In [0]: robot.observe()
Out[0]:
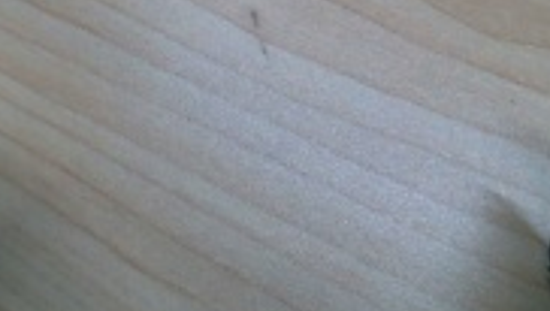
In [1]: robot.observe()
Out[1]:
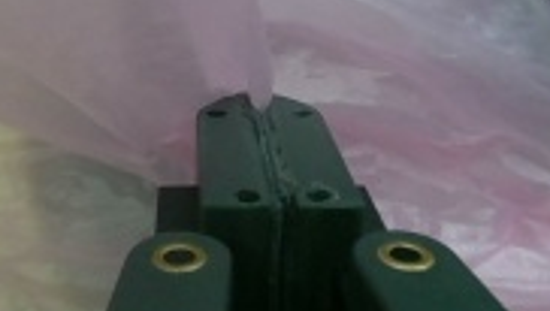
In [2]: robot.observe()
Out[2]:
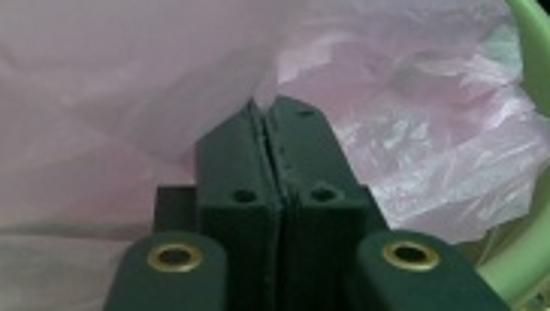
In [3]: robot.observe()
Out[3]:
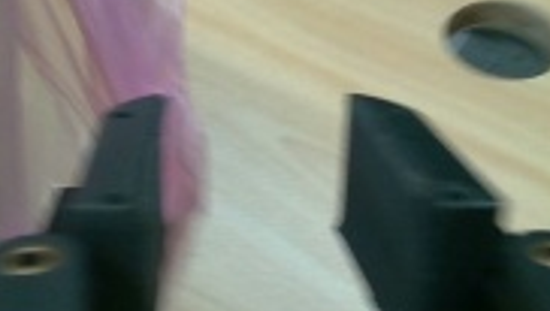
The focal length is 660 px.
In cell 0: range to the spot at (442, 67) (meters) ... 0.12
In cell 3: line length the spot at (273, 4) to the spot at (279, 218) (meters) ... 0.12
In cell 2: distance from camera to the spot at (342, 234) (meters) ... 0.08
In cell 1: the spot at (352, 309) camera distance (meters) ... 0.07
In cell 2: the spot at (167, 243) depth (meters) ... 0.07
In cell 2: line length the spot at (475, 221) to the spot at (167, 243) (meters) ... 0.08
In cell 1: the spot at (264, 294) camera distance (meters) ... 0.08
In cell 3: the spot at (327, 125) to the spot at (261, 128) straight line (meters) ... 0.03
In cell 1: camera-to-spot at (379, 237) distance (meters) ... 0.08
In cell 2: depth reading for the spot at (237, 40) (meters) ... 0.13
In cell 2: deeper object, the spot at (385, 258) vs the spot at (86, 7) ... spot at (86, 7)
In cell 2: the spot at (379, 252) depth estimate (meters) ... 0.07
